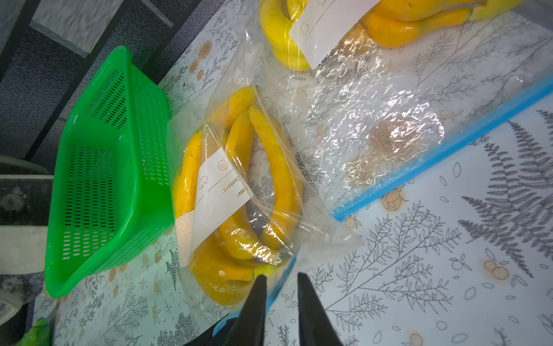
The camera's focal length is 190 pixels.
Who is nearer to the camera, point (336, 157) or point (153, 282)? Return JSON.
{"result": "point (336, 157)"}
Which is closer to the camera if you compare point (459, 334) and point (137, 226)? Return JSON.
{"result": "point (459, 334)"}
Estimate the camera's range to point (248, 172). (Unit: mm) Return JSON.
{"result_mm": 267}
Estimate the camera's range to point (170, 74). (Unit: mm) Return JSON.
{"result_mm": 454}
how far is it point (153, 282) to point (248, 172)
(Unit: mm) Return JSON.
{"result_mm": 249}
